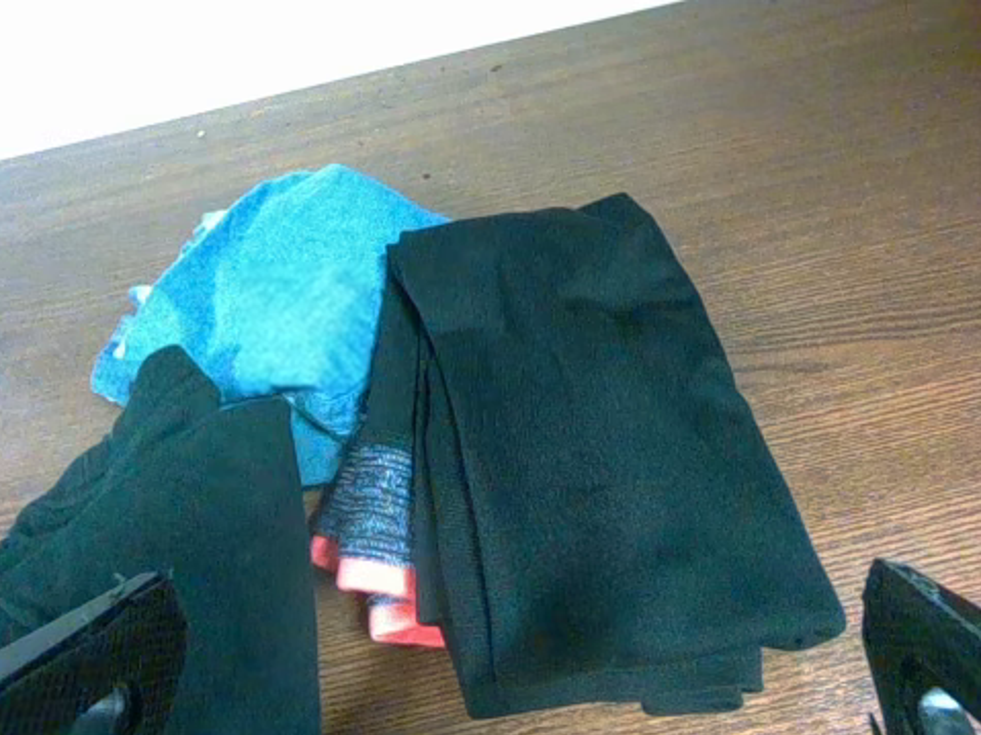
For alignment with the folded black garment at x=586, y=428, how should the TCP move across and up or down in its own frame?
2.7 centimetres to the right and 3.2 centimetres down
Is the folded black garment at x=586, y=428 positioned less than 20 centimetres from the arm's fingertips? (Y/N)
Y
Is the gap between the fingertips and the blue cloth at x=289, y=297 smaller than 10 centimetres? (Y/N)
N
